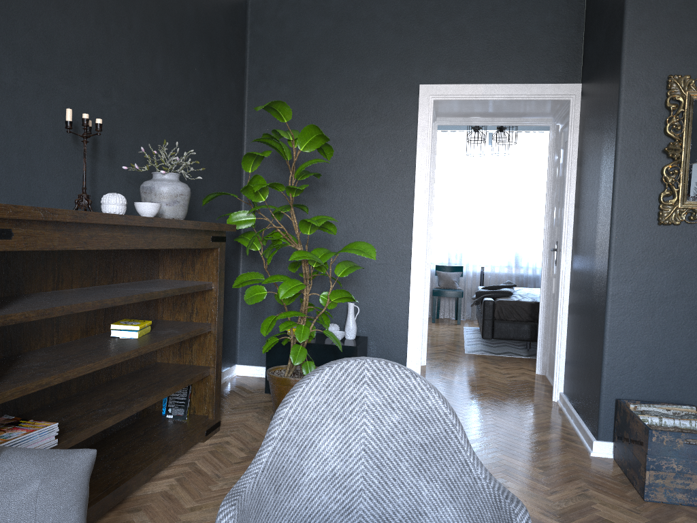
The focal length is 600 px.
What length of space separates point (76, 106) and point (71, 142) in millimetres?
169

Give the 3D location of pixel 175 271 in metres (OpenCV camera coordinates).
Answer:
(-0.97, 0.00, 3.40)

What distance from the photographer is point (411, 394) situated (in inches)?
58.4

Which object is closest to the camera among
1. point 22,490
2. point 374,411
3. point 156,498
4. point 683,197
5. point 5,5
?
point 22,490

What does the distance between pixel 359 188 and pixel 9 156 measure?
269 centimetres

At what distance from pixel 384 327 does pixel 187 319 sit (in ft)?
5.58

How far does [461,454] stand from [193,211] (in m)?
2.94

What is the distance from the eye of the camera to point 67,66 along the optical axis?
262 centimetres

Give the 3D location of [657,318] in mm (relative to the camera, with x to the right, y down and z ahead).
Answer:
(1635, 250, 3197)

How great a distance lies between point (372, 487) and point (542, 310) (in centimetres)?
415

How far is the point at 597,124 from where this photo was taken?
368cm

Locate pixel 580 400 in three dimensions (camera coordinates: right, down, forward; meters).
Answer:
(1.45, 0.81, 3.77)

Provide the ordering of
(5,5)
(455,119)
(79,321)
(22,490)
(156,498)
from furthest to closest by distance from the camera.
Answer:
(455,119)
(79,321)
(156,498)
(5,5)
(22,490)

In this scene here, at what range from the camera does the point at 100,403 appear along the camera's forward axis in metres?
2.58

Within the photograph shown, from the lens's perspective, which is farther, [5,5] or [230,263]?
[230,263]

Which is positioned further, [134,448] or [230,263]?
[230,263]

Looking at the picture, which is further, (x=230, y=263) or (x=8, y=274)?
(x=230, y=263)

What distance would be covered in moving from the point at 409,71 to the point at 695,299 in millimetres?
2516

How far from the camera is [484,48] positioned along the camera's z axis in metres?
4.39

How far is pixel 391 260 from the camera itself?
180 inches

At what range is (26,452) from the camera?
1368 millimetres

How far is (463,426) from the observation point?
3.69 m

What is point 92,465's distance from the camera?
1.43 meters
